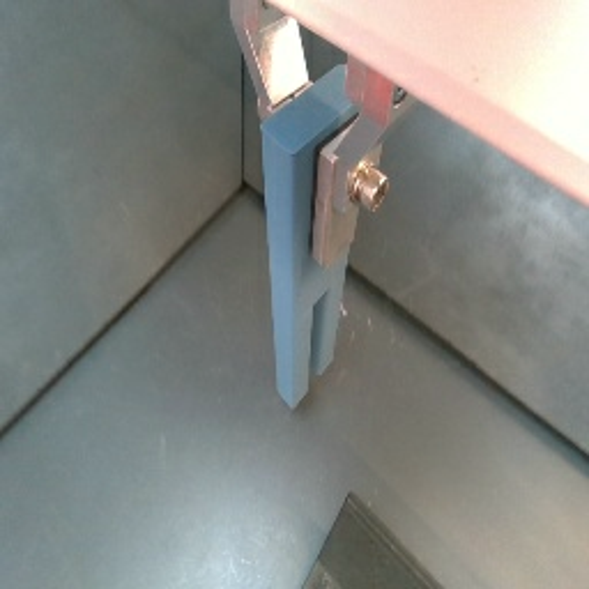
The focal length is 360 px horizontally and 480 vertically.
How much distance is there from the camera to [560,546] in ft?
0.718

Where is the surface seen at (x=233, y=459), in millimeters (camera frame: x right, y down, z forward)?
(-37, 83, 247)

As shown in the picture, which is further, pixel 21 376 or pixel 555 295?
pixel 21 376

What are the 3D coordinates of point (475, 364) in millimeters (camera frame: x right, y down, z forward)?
(137, 37, 262)

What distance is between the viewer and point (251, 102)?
0.343 m

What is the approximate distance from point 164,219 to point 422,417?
0.784ft

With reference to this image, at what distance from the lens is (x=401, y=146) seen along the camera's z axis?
0.912 ft

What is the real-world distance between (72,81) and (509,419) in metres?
0.370

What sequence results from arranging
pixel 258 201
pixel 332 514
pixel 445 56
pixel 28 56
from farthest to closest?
pixel 258 201 > pixel 28 56 > pixel 332 514 > pixel 445 56

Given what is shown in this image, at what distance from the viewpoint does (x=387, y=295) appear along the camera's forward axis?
28.9 cm

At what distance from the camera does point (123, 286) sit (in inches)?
11.56

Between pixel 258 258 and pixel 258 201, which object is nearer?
pixel 258 258

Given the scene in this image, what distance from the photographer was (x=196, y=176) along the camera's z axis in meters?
0.326

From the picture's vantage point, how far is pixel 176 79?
1.018 feet

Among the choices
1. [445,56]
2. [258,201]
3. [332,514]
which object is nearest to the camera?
[445,56]

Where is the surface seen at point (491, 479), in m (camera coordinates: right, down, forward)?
(0.135, 0.091, 0.236)

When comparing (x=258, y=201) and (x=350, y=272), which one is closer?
(x=350, y=272)

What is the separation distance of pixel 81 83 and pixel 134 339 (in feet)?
0.498

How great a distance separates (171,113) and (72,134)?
0.079m

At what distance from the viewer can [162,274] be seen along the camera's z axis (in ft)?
1.036

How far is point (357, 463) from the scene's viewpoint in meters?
0.243

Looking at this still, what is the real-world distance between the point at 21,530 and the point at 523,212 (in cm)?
36.7

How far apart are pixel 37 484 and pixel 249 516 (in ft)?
0.479
